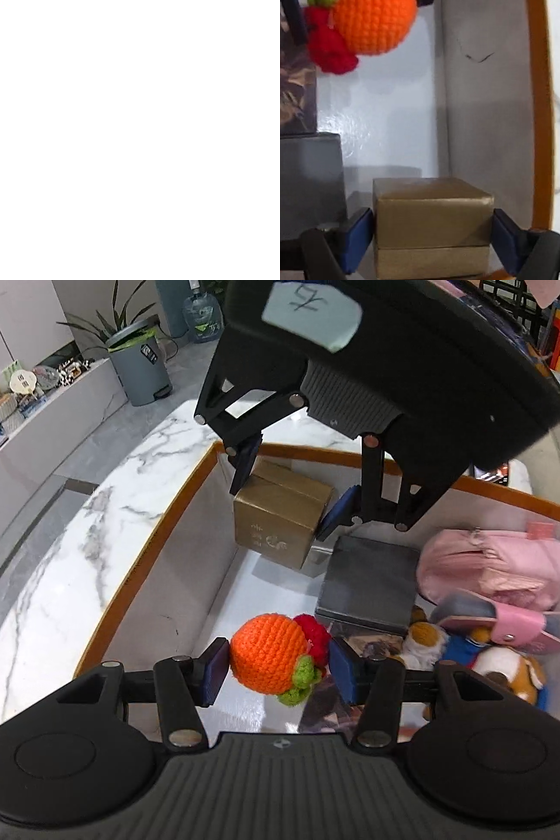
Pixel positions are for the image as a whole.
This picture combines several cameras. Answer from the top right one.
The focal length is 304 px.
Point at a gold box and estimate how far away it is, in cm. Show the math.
Pixel: (433, 215)
Endpoints: (374, 230), (490, 228)
Apparent span = √((490 − 374)² + (230 − 228)²) = 116 px
True span ≈ 5.0 cm
Distance = focal length × true span / apparent span = 304 × 5.0 / 116 = 13.1 cm
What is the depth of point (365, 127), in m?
0.222
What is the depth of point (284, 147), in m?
0.165
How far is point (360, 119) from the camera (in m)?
0.220
